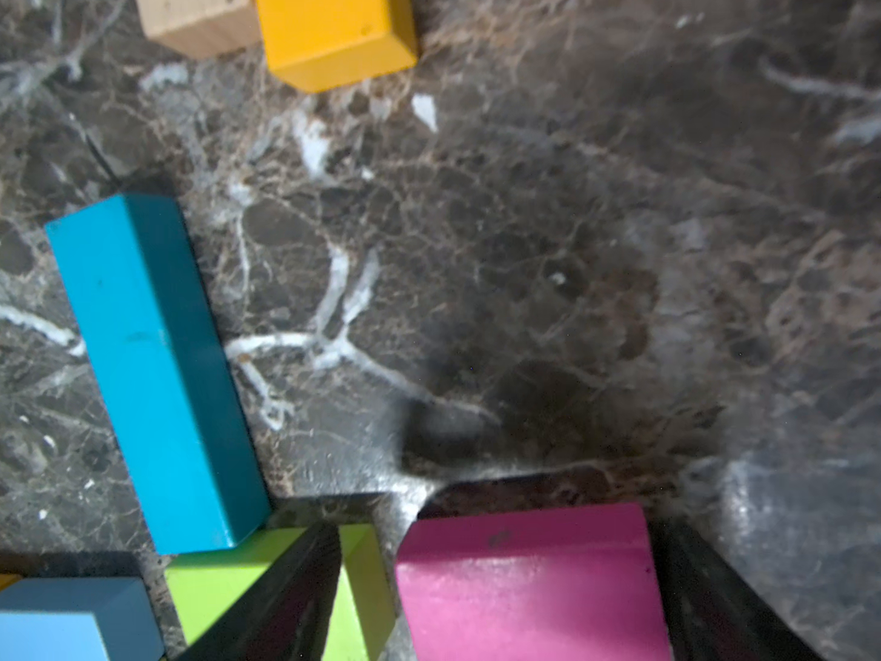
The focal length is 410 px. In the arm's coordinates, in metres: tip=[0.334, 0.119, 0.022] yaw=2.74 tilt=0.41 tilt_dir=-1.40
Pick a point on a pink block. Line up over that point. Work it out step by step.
Pink block: pixel (528, 582)
Where the gripper would land: (494, 541)
Error right in the picture ≈ 0.009 m
Error up in the picture ≈ -0.003 m
Picture right, in the arm's axes = (cos(yaw), sin(yaw)) = (cos(2.74), sin(2.74)) = (-0.920, 0.391)
Picture up, in the arm's axes = (-sin(yaw), cos(yaw)) = (-0.391, -0.920)
Move = error right × picture right + error up × picture up = 0.009 × (-0.920, 0.391) + (-0.003) × (-0.391, -0.920) = (-0.007, 0.006) m
Target = tip + move = (0.334, 0.119) + (-0.007, 0.006) = (0.327, 0.125) m
Distance to move = √((-0.007)² + 0.006²) = 0.009 m
Already lined up (within 0.02 m)? 0.009 < 0.02, so yes
